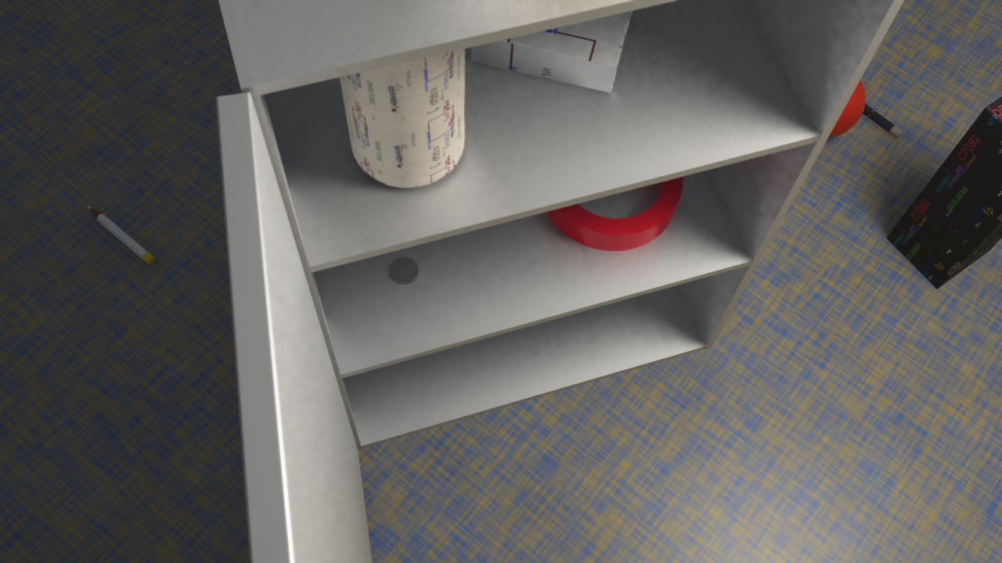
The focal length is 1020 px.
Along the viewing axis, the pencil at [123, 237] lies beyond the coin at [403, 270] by 19 cm.
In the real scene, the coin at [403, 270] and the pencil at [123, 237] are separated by 33 cm, point to point.
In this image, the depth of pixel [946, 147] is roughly 101 cm.
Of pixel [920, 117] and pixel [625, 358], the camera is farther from pixel [920, 117].
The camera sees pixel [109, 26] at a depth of 105 cm.
